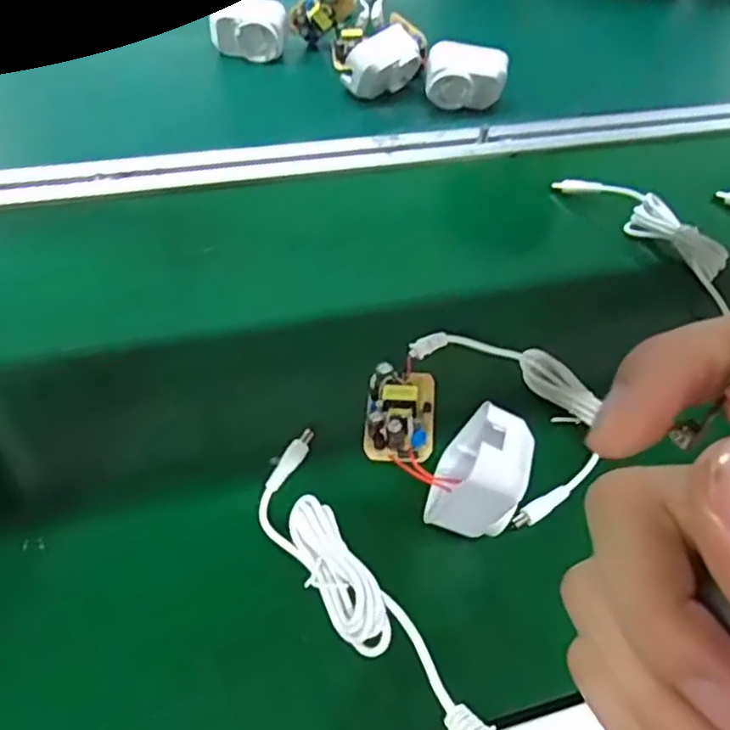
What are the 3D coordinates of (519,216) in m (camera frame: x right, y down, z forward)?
(0.223, -0.214, 0.984)

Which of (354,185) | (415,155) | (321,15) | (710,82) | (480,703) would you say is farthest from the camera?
(710,82)

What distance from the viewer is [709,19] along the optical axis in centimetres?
110.6

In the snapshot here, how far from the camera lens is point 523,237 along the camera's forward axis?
994mm

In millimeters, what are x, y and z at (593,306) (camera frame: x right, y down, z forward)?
(166, -42, 493)

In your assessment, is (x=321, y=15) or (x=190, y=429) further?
(x=321, y=15)

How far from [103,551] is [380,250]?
691 millimetres

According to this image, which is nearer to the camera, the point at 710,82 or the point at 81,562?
the point at 81,562

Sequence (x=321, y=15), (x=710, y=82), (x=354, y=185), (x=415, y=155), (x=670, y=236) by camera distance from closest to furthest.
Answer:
(x=670, y=236) → (x=415, y=155) → (x=321, y=15) → (x=354, y=185) → (x=710, y=82)

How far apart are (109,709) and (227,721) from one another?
0.081 meters

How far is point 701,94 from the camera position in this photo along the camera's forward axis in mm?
1184

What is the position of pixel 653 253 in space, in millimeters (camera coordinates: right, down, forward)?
(226, -87, 532)

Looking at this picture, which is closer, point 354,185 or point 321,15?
point 321,15

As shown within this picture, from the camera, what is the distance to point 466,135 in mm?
587

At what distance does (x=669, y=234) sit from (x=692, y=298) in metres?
0.053

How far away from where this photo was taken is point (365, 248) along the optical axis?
1.052 meters

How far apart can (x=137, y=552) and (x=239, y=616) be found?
0.290ft

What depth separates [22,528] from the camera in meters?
0.440

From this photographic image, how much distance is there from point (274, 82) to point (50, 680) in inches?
22.26

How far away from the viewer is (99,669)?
1.419 ft

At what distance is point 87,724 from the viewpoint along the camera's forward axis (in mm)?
412

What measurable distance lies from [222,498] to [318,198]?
61.2 centimetres

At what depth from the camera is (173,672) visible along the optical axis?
0.459 m
